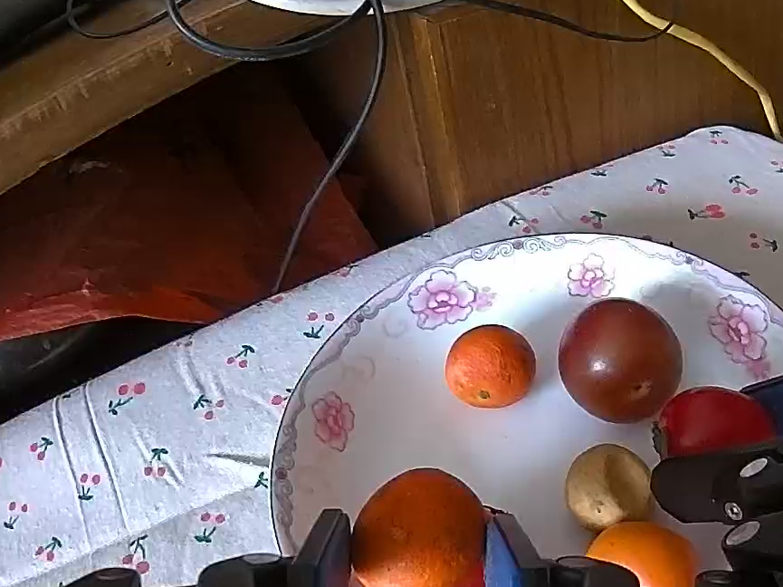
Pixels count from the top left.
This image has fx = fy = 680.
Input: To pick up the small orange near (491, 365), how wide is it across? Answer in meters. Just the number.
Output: 0.030
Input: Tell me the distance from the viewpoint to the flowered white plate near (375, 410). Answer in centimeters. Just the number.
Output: 23.9
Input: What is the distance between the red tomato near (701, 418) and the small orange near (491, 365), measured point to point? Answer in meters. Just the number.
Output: 0.075
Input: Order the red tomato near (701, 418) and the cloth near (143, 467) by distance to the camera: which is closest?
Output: red tomato
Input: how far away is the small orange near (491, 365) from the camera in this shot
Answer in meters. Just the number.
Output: 0.222
